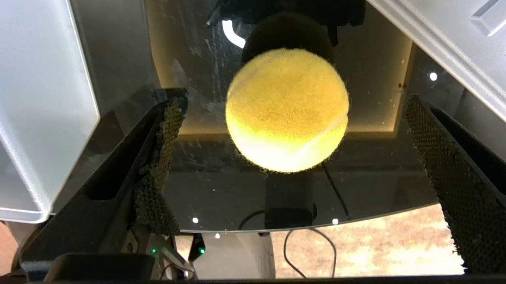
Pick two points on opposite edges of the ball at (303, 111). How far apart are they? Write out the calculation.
Physical size: about 6.0 cm
Endpoints: (225, 105), (347, 115)
Size in the image = sqrt((347 - 225)^2 + (115 - 105)^2) = 122 px
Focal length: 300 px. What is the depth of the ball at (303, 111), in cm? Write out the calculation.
Distance from the camera = focal length * physical size / size in the image = 300 * 6.0 / 122 = 14.8 cm
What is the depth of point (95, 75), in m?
0.196
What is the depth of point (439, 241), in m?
0.928
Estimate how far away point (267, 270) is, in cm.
67.7
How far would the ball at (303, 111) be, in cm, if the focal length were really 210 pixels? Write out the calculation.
Distance from the camera = focal length * physical size / size in the image = 210 * 6.0 / 122 = 10.3 cm
